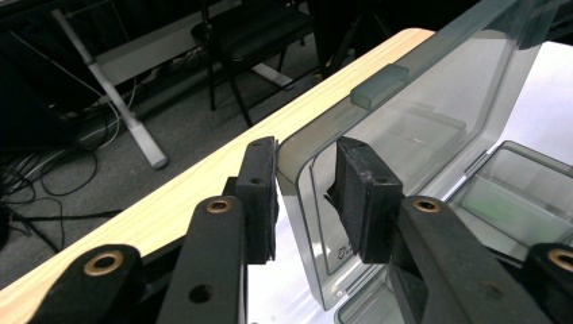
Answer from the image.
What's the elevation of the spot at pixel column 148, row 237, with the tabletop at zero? 0.0 cm.
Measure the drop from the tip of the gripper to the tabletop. 13.8 cm.
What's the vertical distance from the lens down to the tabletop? 22.1 cm.
